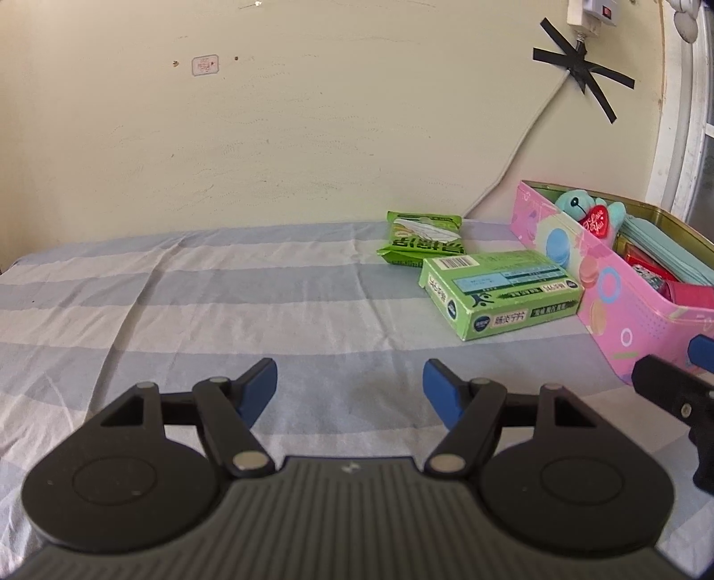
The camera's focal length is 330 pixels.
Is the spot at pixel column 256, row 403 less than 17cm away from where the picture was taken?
Yes
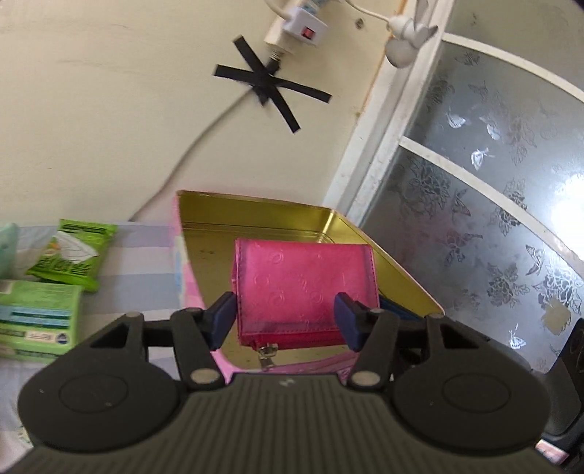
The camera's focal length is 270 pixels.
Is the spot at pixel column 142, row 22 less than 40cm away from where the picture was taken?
Yes
